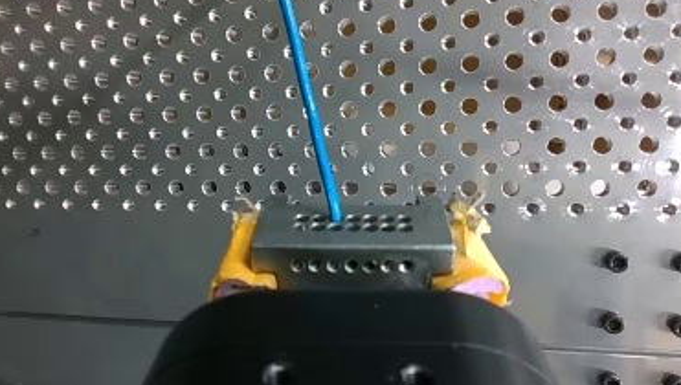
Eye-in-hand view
the surface at (189, 176) further from lens than the surface at (591, 186) yes
the surface at (142, 2) further from lens than the surface at (630, 10) yes
the surface at (357, 162) further from lens than the surface at (312, 244) yes
Say how far the surface at (189, 176) is from the surface at (591, 186). I need it in mm. about 208 mm
Range to the surface at (500, 11) in mm? about 258 mm
Find the real distance, not the image one, between the surface at (142, 2) and the surface at (500, 11). I need it in mm. about 186 mm
In three-dimensional space, how far apart are the surface at (312, 244) and the surface at (630, 10) in mm? about 209 mm
